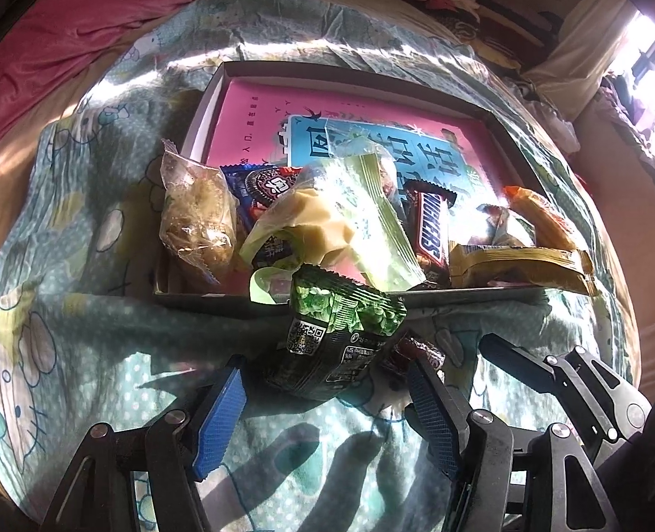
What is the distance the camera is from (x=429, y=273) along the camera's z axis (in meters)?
0.154

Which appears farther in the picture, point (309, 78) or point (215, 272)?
point (309, 78)

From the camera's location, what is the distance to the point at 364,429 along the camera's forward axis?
129mm

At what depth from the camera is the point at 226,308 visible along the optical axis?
11.5 centimetres

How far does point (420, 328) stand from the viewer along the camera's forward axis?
0.161 m

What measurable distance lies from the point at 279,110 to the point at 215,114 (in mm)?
53

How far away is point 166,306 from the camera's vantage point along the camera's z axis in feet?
0.364

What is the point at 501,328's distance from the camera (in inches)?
6.78

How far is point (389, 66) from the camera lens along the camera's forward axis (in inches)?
13.29

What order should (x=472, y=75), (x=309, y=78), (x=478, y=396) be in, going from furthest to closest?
(x=472, y=75) > (x=309, y=78) > (x=478, y=396)

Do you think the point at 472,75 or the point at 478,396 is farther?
the point at 472,75

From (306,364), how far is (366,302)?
34 millimetres

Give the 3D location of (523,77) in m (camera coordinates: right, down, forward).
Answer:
(1.068, -1.074, 1.038)

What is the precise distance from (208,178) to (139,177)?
0.084 meters

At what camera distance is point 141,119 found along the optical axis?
0.562 ft

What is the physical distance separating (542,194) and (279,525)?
1.076 ft

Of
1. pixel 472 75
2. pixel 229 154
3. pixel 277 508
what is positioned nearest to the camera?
pixel 277 508

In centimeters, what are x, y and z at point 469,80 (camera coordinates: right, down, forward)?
(27.1, -36.9, 42.0)

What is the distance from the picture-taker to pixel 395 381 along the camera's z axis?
145mm

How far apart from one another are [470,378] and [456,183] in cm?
15.7

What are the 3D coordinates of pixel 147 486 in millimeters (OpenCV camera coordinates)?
(-87, 102, 84)

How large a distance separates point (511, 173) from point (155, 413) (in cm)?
34.9
